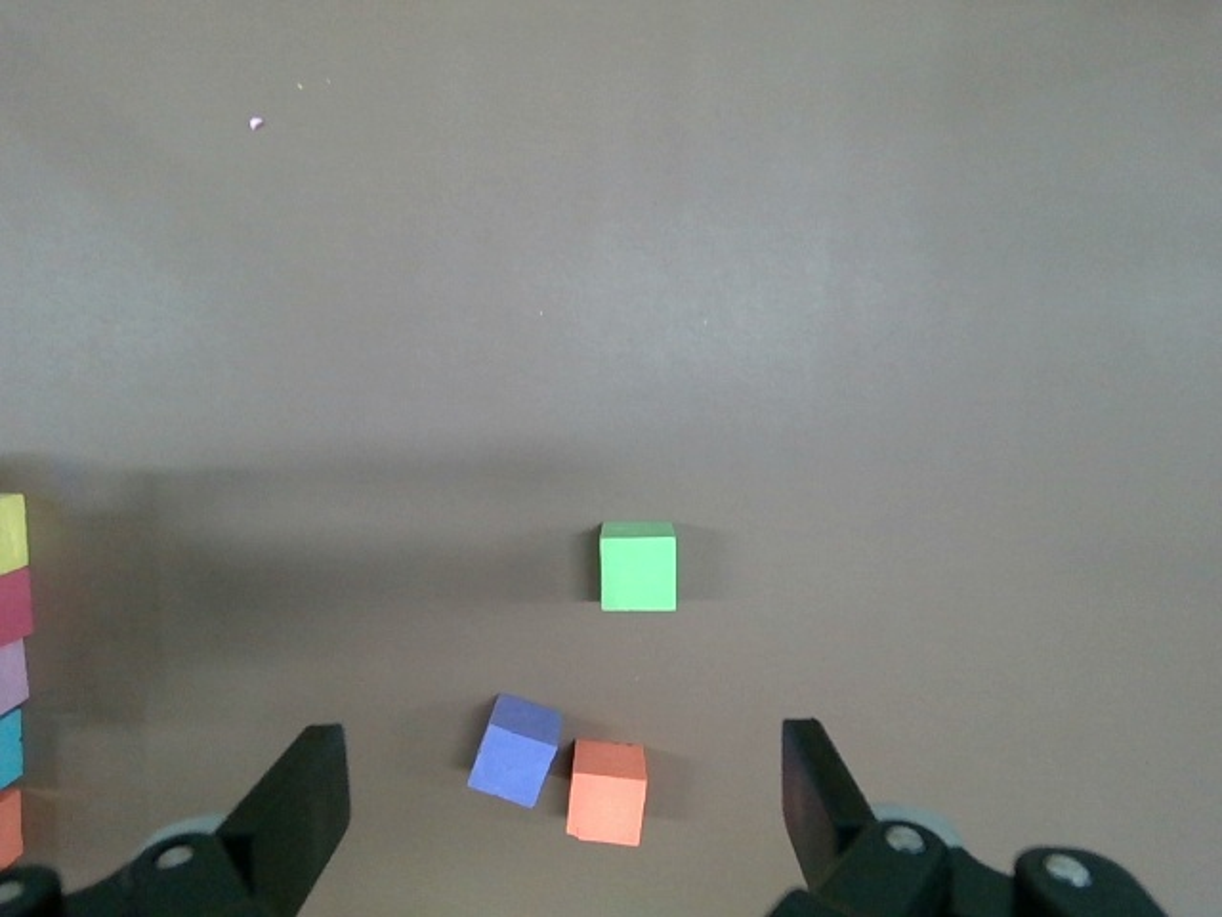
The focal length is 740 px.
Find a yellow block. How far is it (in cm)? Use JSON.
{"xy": [14, 549], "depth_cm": 60.6}
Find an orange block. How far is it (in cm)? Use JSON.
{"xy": [608, 768], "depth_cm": 62.1}
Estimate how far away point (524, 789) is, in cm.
60.5
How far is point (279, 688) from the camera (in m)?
0.646
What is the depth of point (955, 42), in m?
0.595
